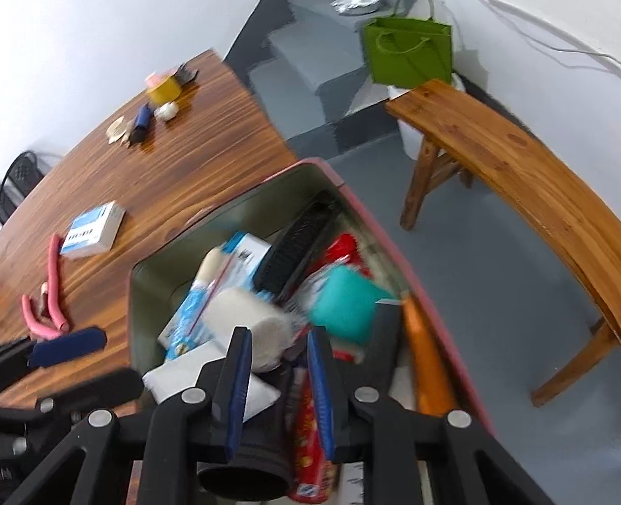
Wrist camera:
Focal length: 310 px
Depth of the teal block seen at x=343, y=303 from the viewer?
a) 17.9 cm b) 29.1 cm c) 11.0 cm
a
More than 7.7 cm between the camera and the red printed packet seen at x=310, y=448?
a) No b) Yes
b
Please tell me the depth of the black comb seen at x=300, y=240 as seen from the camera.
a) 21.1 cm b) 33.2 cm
a
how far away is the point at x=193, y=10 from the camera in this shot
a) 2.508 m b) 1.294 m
b
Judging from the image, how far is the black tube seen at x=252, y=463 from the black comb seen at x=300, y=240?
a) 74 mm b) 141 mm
b
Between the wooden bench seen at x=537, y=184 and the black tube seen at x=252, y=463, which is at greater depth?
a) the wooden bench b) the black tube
a
